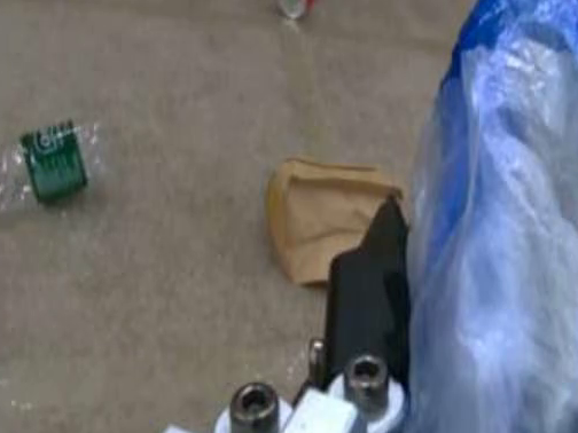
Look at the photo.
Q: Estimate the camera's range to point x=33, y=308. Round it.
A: about 23 in
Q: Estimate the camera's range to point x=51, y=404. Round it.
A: about 20 in
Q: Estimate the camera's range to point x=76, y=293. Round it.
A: about 24 in
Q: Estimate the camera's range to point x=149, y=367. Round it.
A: about 22 in
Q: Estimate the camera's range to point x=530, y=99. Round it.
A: about 4 in
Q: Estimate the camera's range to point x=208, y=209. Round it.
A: about 28 in
